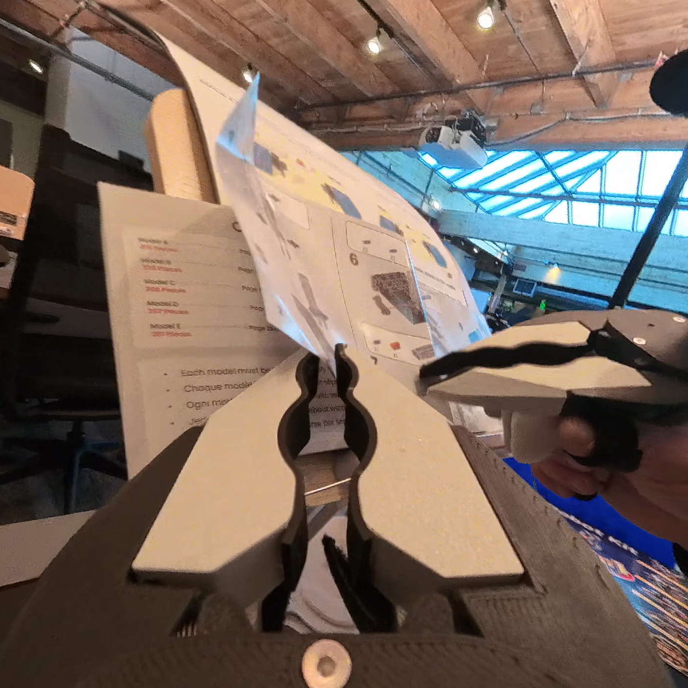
**Question:** Pixel (367, 465) or pixel (679, 146): which one is nearer the camera? Tell me briefly.
**Answer:** Pixel (367, 465), by the look of it.

**Question:** What is the distance between pixel (114, 646) and pixel (367, 465), measured point to point? Answer in a sentence.
**Answer:** They're about 6 cm apart.

**Question:** Tell me the distance from the viewpoint to pixel (596, 342). Tell me briefly.
**Answer:** Estimated at 24 cm.

**Question:** Compared with pixel (264, 326), is pixel (642, 137) farther from the camera? Return a boolean.
**Answer:** true

